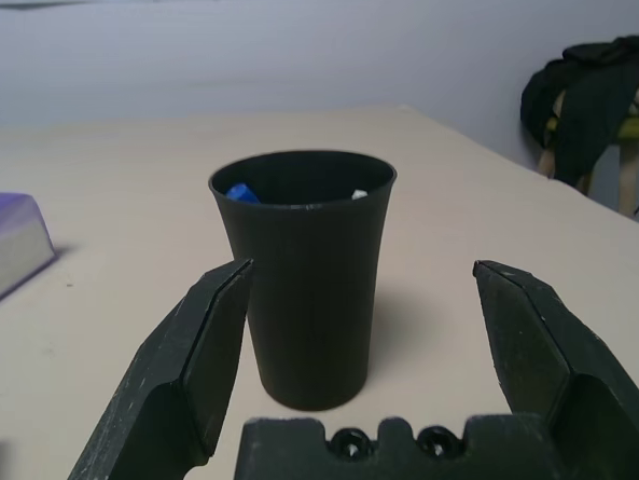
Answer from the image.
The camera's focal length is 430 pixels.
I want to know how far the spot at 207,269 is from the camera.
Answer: 14 in.
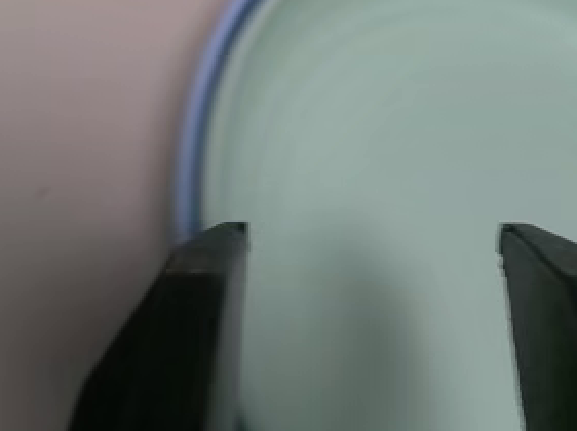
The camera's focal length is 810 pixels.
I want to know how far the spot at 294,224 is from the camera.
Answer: 7 in.
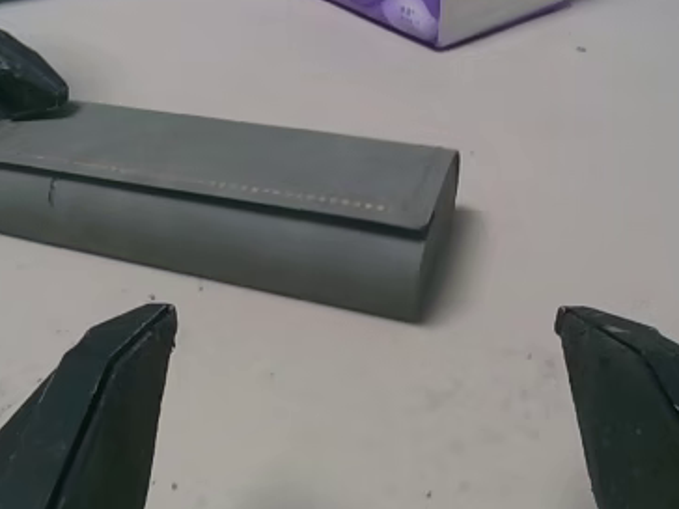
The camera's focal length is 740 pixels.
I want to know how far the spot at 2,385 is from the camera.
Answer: 7 in.
